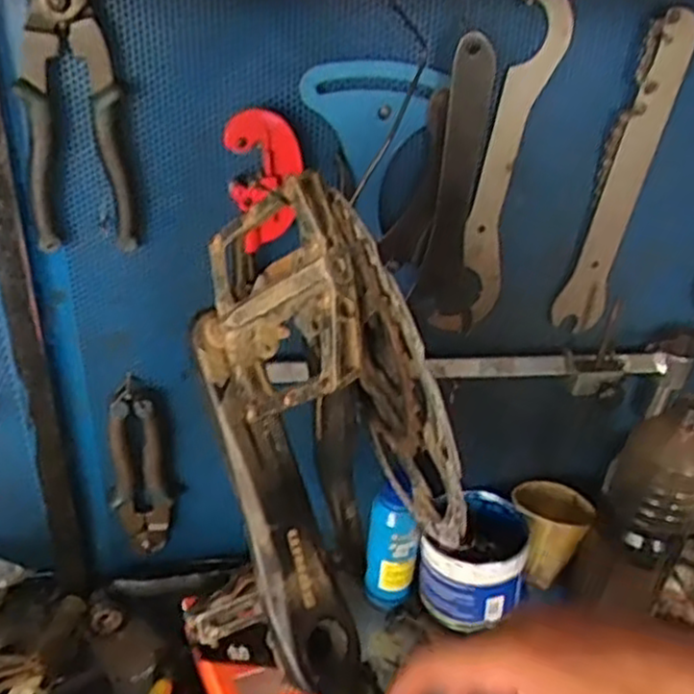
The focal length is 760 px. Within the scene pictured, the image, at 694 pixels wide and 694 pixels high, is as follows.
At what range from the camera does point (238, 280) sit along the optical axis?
1.279 ft

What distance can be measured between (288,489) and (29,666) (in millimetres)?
380

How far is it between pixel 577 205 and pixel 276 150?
0.872 feet

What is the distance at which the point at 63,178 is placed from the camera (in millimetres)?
542

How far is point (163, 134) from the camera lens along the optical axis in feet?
1.796

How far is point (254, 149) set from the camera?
54.5 centimetres

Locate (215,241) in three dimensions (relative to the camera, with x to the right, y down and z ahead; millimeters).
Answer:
(-66, -53, 384)

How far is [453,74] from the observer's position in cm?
55.6

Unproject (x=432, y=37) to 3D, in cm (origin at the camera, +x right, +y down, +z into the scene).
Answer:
(6.0, -21.8, 54.6)

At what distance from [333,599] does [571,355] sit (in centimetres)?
37.6

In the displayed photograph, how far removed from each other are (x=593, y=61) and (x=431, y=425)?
403 millimetres

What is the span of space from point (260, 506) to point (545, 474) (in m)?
0.469

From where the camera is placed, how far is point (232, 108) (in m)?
0.545

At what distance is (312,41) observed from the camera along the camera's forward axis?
532 millimetres

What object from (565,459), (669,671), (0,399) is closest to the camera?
(669,671)

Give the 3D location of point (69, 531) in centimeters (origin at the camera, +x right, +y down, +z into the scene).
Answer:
(-26.0, 17.3, 70.5)

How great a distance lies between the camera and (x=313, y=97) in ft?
1.814

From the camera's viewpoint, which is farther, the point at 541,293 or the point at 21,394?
the point at 541,293

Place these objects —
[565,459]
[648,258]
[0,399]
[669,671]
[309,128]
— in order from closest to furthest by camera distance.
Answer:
[669,671]
[309,128]
[0,399]
[648,258]
[565,459]

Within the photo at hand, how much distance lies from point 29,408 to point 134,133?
0.244 m

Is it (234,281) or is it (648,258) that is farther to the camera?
(648,258)

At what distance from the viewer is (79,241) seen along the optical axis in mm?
571

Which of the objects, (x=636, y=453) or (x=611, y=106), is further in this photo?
(x=636, y=453)
